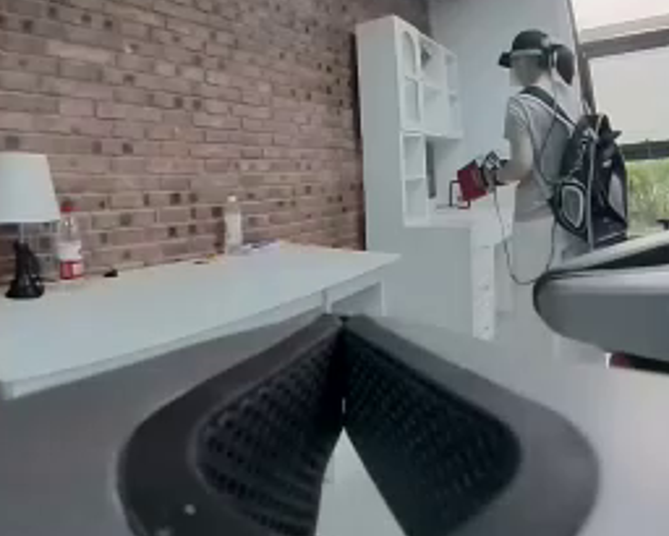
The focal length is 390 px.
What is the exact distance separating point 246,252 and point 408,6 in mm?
2341

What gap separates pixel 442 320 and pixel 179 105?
1.57m

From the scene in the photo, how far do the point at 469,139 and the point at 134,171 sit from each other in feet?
8.26

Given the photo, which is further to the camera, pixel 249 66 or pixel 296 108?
pixel 296 108

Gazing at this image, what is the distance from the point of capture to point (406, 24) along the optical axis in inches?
74.13

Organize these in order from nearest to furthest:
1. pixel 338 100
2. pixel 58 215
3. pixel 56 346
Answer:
pixel 56 346
pixel 58 215
pixel 338 100

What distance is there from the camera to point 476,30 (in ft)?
8.62

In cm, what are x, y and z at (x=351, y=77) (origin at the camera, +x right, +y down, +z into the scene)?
(10.3, -106.2, 203.7)

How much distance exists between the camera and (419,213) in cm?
216.7

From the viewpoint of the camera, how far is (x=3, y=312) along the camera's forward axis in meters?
0.76

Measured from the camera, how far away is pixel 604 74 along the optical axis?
2509mm

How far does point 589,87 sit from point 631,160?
66.4 centimetres

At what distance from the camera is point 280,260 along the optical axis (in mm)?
1458

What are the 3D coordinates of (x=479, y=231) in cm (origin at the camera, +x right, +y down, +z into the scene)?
(70.1, -15.3, 188.3)

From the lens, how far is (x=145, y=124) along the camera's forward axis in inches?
46.26

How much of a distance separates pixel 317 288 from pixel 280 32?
1.23m

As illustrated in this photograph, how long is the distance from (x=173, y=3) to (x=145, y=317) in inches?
43.11

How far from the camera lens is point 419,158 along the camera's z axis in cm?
213.1

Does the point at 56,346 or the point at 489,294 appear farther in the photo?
the point at 489,294

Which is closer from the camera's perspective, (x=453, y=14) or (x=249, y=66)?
(x=249, y=66)

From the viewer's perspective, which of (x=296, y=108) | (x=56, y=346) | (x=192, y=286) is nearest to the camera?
(x=56, y=346)

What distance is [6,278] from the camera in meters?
0.94

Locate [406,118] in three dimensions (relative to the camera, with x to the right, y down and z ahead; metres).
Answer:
(0.389, -0.767, 1.959)
